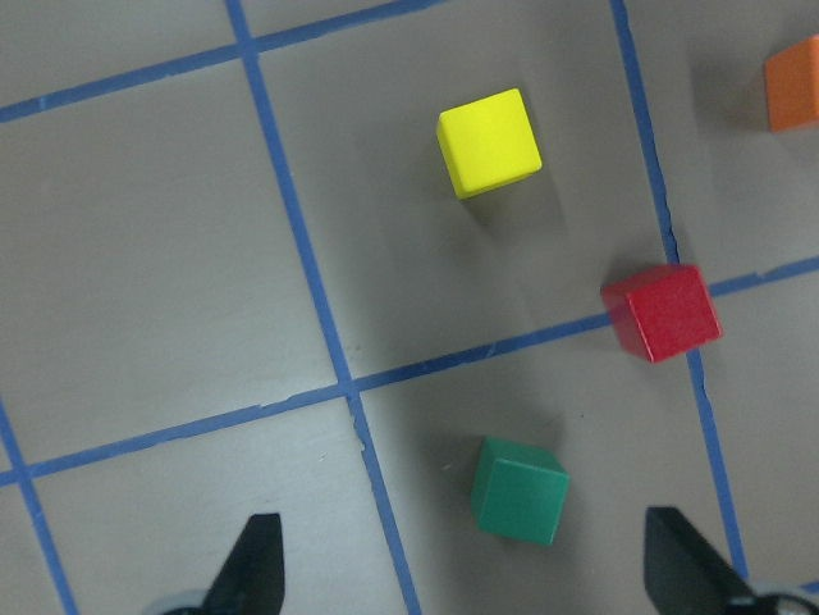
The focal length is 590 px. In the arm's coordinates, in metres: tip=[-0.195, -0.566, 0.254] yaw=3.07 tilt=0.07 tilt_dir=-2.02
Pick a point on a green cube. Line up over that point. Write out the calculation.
Green cube: pixel (521, 483)
Where the gripper would land: (424, 376)
Error right in the image ≈ 0.058 m
Error up in the image ≈ -0.061 m
Image right, in the arm's axes = (cos(yaw), sin(yaw)) = (cos(3.07), sin(3.07)) = (-0.997, 0.072)
Image up, in the arm's axes = (-sin(yaw), cos(yaw)) = (-0.072, -0.997)
Move = error right × image right + error up × image up = 0.058 × (-0.997, 0.072) + (-0.061) × (-0.072, -0.997) = (-0.053, 0.065) m
Target = tip + move = (-0.195, -0.566) + (-0.053, 0.065) = (-0.248, -0.501) m
Distance to move = √((-0.053)² + 0.065²) = 0.084 m
Already lined up (within 0.02 m)? 0.084 ≥ 0.02, so no
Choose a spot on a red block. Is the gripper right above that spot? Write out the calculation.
Red block: pixel (660, 308)
Where the gripper would land: (424, 376)
Error right in the image ≈ 0.144 m
Error up in the image ≈ 0.046 m
Image right, in the arm's axes = (cos(yaw), sin(yaw)) = (cos(3.07), sin(3.07)) = (-0.997, 0.072)
Image up, in the arm's axes = (-sin(yaw), cos(yaw)) = (-0.072, -0.997)
Move = error right × image right + error up × image up = 0.144 × (-0.997, 0.072) + 0.046 × (-0.072, -0.997) = (-0.147, -0.035) m
Target = tip + move = (-0.195, -0.566) + (-0.147, -0.035) = (-0.342, -0.601) m
Distance to move = √((-0.147)² + (-0.035)²) = 0.151 m
Lined up (within 0.02 m)? 0.151 ≥ 0.02, so no
